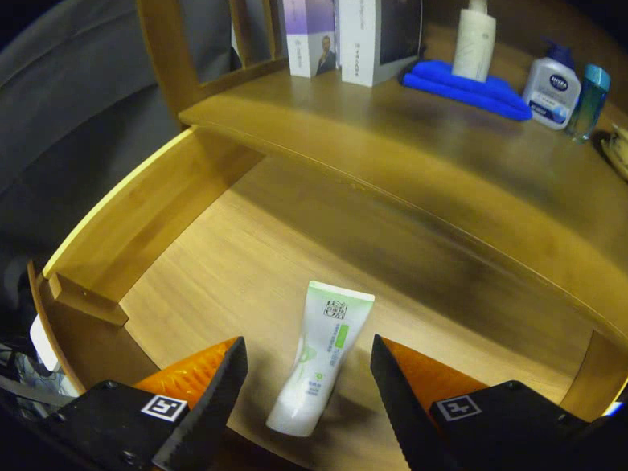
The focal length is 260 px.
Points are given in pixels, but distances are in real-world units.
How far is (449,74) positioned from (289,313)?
0.32 m

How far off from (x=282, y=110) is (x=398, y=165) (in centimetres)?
11.5

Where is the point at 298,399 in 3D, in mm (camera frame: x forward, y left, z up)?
(143, 10, -125)

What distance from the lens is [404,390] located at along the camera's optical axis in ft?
0.27

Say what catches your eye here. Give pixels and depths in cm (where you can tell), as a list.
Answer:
- wooden drawer (172, 205): 24.0 cm
- white-and-blue bottle (552, 92)
- teal bottle (590, 100)
- folded blue cloth (469, 91): 18.9 cm
- white pump bottle (474, 34)
- grey cloth (59, 116)

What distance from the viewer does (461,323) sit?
18.6 centimetres

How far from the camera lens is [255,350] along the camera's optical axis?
19.4 centimetres

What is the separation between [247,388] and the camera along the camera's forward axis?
0.571 feet

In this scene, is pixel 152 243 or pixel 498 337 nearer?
pixel 498 337

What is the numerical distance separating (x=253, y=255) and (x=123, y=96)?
699 mm

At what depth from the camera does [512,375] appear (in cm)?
14.7

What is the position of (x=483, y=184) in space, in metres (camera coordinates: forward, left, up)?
(0.132, -0.102, 0.036)

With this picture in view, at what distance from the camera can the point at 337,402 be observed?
16.4 centimetres

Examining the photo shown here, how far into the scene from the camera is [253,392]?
172 millimetres

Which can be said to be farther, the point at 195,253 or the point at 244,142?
the point at 195,253

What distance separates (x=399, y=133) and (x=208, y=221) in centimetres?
21.7

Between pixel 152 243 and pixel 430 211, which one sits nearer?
pixel 430 211

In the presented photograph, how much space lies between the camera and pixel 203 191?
0.27 metres
